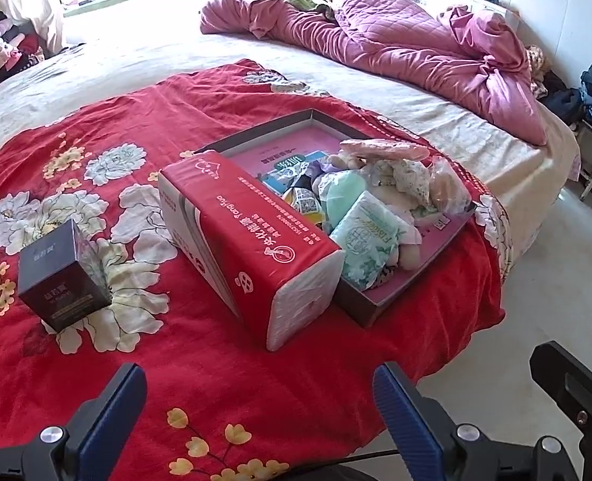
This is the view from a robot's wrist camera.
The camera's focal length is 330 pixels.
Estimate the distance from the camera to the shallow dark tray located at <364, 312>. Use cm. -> I'd say 27.8 cm.
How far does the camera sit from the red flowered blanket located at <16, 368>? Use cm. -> Close to 21.9 cm.
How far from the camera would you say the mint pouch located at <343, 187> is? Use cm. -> 31.7 cm from the camera.
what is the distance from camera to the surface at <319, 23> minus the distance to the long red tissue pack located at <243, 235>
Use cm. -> by 63.7 cm
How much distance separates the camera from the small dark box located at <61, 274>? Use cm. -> Depth: 23.9 cm.
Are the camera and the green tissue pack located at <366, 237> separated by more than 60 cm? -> no
